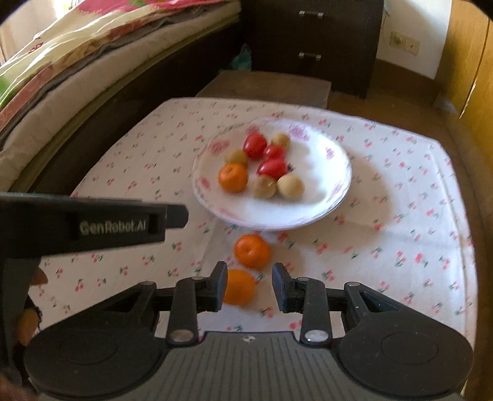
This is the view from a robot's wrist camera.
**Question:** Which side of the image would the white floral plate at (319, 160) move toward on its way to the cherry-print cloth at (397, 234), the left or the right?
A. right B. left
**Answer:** A

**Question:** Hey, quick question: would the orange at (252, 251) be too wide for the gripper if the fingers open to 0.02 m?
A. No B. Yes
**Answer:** B

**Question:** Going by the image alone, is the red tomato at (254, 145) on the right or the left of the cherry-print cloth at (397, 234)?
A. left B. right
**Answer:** A

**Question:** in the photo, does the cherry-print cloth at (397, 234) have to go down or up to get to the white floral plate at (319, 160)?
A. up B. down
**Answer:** A

